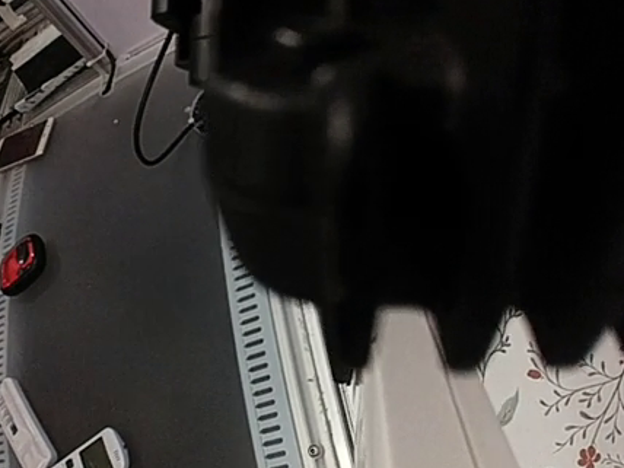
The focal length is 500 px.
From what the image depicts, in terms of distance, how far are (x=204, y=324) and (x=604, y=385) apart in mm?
346

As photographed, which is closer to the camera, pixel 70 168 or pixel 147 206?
pixel 147 206

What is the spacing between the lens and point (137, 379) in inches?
17.79

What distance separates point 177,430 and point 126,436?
2.41 inches

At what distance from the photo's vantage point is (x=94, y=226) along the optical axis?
566 mm

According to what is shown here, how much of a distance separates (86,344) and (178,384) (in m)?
0.14

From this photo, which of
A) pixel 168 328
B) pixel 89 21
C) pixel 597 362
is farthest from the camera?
pixel 89 21

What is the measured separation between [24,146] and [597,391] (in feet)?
2.71

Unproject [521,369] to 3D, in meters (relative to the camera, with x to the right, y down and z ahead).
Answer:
(0.156, 0.102, 0.341)

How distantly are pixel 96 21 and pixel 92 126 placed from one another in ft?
0.52

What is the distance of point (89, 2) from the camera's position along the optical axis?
619 mm

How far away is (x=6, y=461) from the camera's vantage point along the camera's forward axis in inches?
18.60

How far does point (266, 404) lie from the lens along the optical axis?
0.40m

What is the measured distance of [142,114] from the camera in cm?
62.0

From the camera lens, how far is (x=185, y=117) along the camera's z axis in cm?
58.4

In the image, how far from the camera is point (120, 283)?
0.51m

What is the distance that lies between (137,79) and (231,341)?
43.1 cm

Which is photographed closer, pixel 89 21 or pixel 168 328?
pixel 168 328

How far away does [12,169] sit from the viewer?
702 millimetres

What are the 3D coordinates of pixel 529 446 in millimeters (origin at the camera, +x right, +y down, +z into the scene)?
(156, 155, 314)

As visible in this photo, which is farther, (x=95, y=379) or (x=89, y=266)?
(x=89, y=266)

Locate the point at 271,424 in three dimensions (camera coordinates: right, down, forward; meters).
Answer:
(-0.035, 0.156, 0.389)

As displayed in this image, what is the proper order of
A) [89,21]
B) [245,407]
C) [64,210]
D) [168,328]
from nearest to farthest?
1. [245,407]
2. [168,328]
3. [64,210]
4. [89,21]
